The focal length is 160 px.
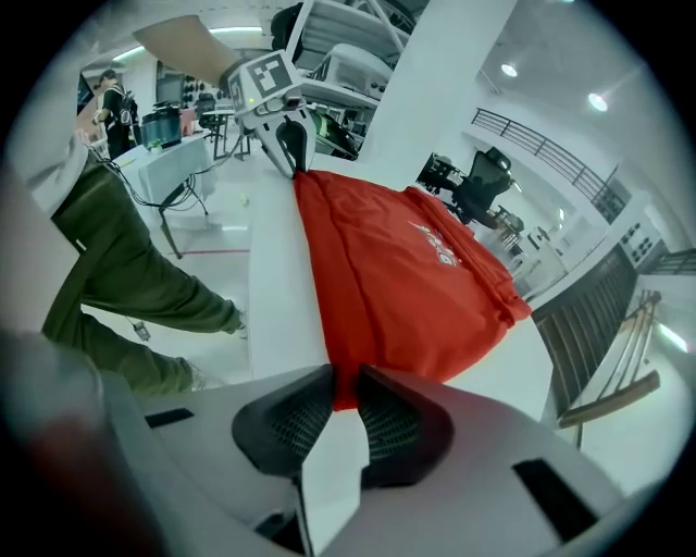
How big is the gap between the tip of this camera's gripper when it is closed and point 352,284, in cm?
6.9

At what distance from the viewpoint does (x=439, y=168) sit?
1527 millimetres

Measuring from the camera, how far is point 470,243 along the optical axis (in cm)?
30.3

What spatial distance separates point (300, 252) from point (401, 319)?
0.395ft

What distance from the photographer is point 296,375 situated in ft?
0.268

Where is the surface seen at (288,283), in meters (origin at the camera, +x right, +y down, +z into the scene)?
(-0.054, 0.000, 0.141)

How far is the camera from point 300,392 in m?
0.071

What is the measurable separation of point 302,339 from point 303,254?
9.0 cm

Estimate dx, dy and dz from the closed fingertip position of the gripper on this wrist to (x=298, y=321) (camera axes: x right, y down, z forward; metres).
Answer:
(-0.033, -0.023, 0.017)

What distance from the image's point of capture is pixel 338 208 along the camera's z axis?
0.705 feet

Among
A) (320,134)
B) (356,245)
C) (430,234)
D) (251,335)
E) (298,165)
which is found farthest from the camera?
(320,134)

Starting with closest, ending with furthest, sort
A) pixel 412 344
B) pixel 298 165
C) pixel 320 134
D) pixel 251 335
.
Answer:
pixel 251 335 → pixel 412 344 → pixel 298 165 → pixel 320 134

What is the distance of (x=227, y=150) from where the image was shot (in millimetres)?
1835

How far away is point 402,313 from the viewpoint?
14.8 cm

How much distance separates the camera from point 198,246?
0.908m

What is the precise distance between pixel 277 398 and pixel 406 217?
1.075 feet

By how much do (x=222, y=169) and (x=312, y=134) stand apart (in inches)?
93.94

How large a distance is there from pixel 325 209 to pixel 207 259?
113.6 cm

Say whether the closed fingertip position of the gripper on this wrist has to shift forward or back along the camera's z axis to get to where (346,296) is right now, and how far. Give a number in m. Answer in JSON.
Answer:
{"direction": "forward", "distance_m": 0.037}

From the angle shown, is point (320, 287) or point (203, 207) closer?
point (320, 287)

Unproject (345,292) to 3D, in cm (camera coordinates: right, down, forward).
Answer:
(-0.3, 0.8, 14.5)

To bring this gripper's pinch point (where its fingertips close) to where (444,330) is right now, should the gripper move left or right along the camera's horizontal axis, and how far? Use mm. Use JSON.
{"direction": "right", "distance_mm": 104}

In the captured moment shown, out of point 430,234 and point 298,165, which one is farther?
point 430,234

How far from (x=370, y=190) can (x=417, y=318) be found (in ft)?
0.902

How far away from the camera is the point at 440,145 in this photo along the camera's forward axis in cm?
431.7

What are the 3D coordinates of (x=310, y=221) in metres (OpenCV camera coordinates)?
(-0.047, -0.076, 0.191)

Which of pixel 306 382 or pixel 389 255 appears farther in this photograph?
pixel 389 255
